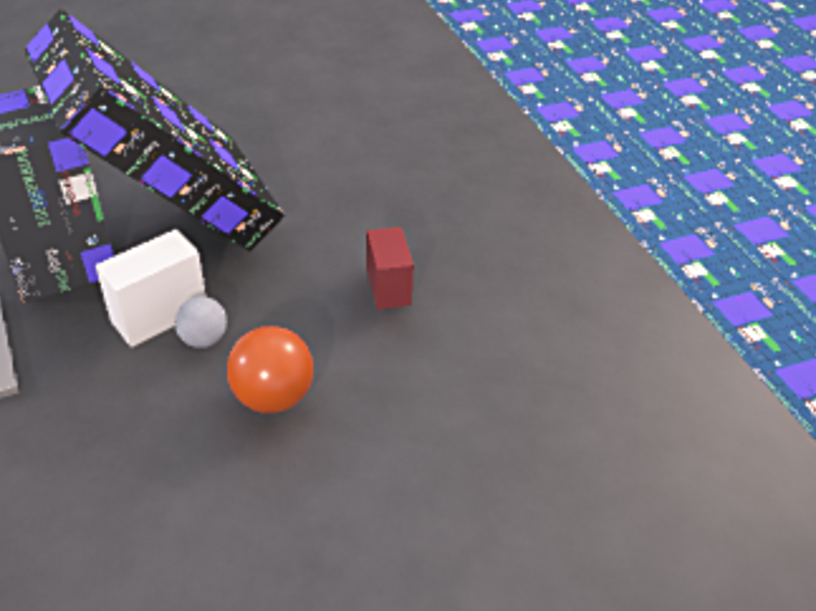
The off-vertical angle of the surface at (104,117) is 0 degrees.
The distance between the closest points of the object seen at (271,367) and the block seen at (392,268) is 96 mm.
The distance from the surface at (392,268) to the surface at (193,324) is 173 mm.
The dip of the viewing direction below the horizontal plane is 45 degrees.
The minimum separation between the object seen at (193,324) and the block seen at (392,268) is 131 mm.
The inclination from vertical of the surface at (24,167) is 0 degrees.
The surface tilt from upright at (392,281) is 1 degree.
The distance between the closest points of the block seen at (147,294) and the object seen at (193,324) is 9 mm.
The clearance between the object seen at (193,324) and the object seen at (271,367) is 35 mm.
